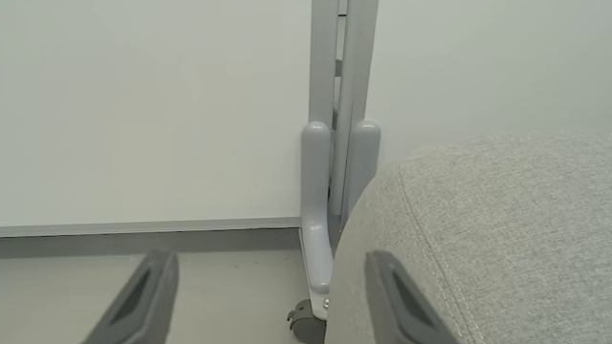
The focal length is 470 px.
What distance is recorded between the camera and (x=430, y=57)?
2.080 ft

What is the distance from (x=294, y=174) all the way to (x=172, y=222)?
20.6cm

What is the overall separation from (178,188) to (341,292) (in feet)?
1.25

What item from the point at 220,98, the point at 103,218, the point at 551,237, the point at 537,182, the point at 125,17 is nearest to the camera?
the point at 551,237

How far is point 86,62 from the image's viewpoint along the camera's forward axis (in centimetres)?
58.7

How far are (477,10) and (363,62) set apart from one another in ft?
0.47

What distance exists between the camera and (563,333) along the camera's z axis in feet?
0.69

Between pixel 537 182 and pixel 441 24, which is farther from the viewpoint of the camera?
pixel 441 24

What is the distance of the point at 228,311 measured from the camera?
0.65 meters

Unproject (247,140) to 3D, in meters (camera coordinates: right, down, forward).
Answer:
(-0.084, -0.043, 0.664)

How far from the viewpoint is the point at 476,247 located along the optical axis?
10.61 inches

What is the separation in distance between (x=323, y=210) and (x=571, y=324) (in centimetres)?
50.2

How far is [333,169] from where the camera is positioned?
0.69 metres

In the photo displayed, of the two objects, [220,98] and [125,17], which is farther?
[220,98]

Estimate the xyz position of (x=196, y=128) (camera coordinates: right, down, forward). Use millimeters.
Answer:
(-152, -60, 647)

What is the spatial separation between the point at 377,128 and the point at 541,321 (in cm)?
46.3

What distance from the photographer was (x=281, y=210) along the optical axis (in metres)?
0.72

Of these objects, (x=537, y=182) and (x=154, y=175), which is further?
(x=154, y=175)

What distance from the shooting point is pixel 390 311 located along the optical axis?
0.299 ft

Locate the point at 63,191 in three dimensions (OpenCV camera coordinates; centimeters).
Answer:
(-36.4, 2.8, 66.9)

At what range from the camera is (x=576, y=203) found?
281 millimetres

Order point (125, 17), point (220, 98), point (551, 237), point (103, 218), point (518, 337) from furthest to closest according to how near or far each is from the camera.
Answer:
point (103, 218)
point (220, 98)
point (125, 17)
point (551, 237)
point (518, 337)

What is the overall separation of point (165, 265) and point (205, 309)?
59.2 centimetres
